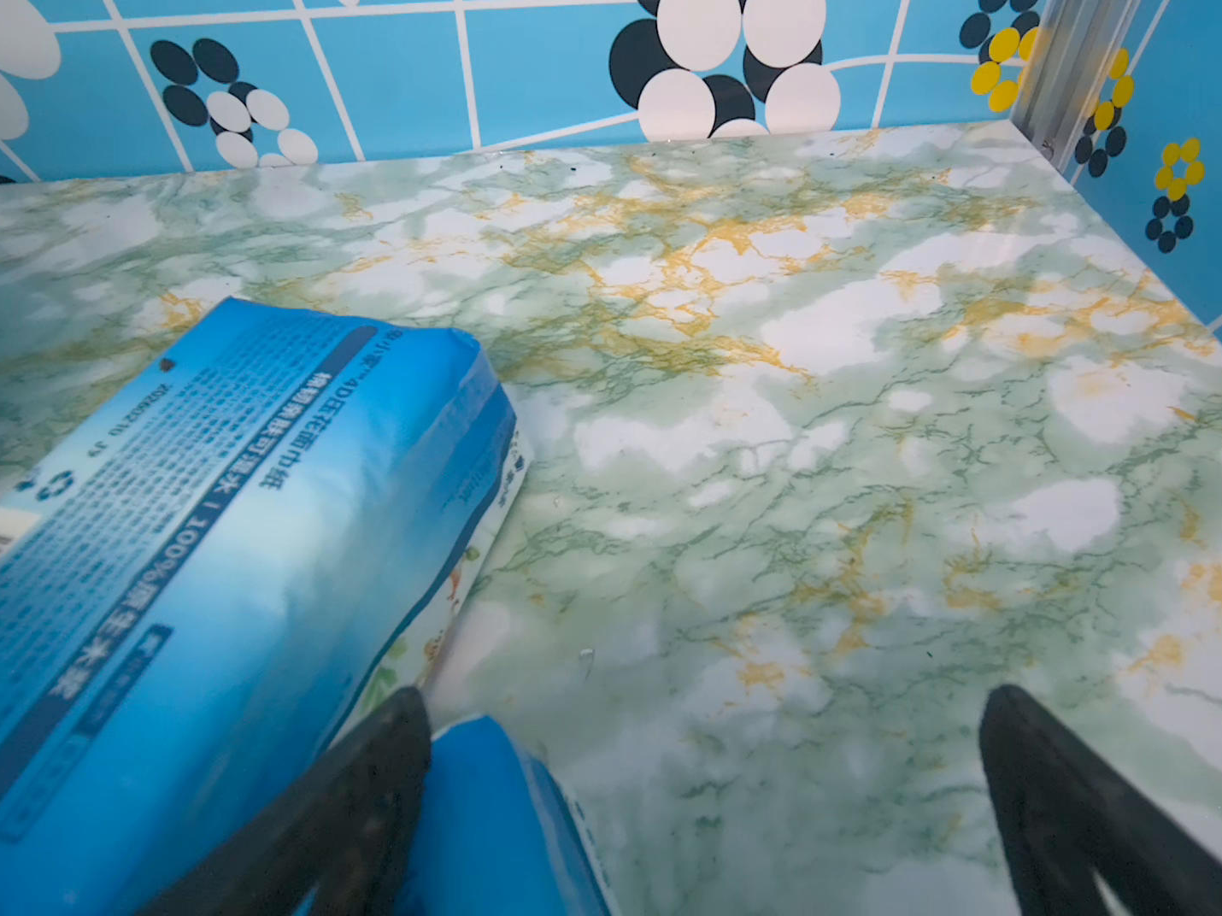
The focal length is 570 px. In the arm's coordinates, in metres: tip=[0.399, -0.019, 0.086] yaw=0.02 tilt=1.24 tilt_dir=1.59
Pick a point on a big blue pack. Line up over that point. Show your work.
Big blue pack: pixel (202, 590)
Where the gripper would land: (695, 818)
Error right in the picture ~ -0.100 m
Error up in the picture ~ 0.023 m
Picture right, in the arm's axes = (cos(yaw), sin(yaw)) = (cos(0.02), sin(0.02)) = (1.000, 0.020)
Picture up, in the arm's axes = (-sin(yaw), cos(yaw)) = (-0.020, 1.000)
Move = error right * picture right + error up * picture up = -0.100 * (1.000, 0.020) + 0.023 * (-0.020, 1.000) = (-0.100, 0.021) m
Target = tip + move = (0.399, -0.019) + (-0.100, 0.021) = (0.299, 0.002) m
Length of the move = sqrt((-0.100)**2 + 0.021**2) = 0.102 m
Lined up already (within 0.02 m)? 0.102 >= 0.02, so no
